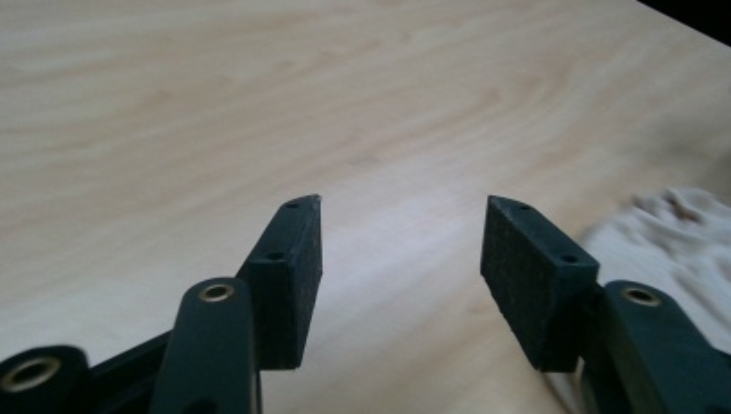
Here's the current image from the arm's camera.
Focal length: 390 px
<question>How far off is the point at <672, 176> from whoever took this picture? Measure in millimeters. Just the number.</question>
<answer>275</answer>
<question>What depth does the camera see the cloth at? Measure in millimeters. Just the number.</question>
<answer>225</answer>
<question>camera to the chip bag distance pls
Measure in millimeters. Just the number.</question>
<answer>not in frame</answer>
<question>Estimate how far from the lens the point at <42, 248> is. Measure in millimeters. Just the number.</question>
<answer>180</answer>
